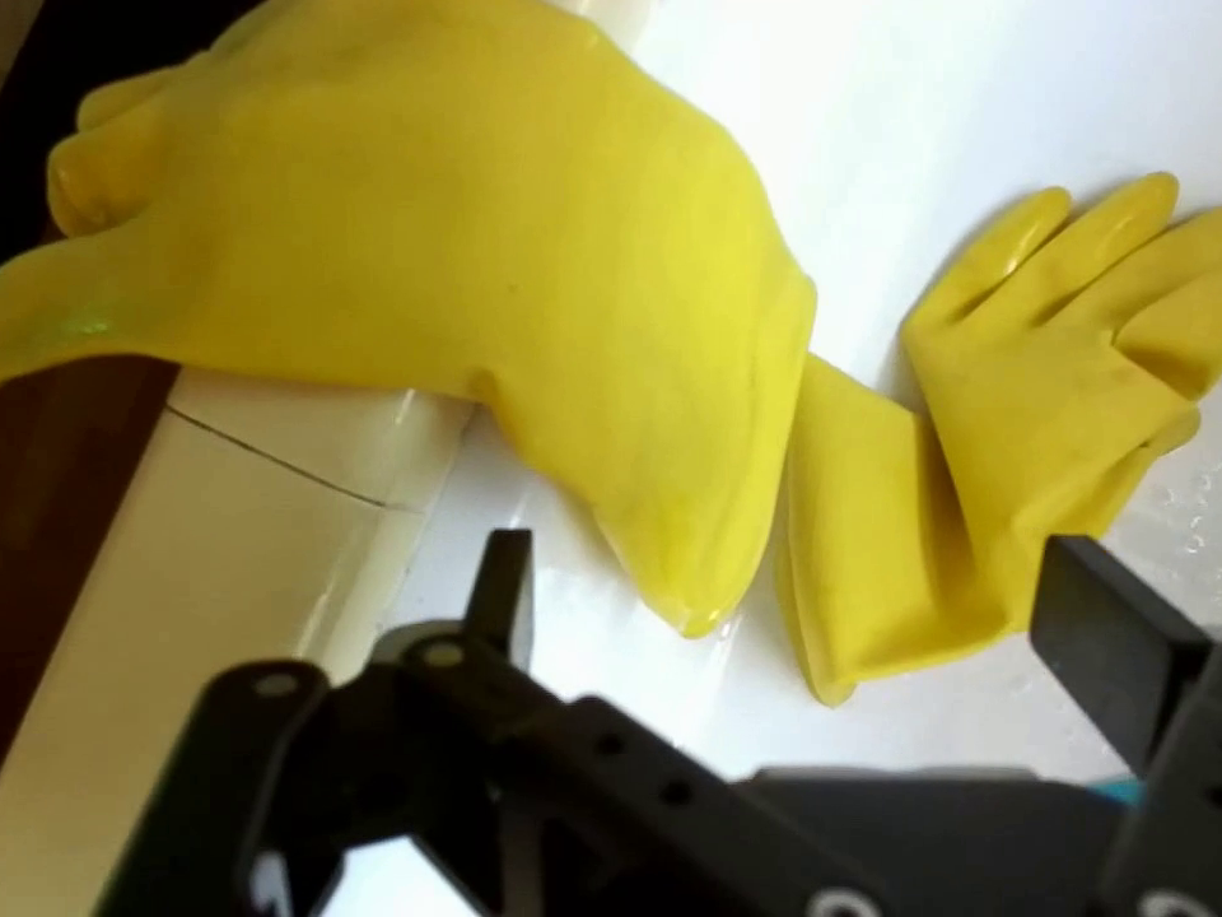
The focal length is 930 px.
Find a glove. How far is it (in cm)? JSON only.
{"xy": [396, 201], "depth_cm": 18.2}
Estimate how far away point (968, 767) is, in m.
0.345
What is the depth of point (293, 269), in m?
0.180
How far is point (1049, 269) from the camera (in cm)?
33.7
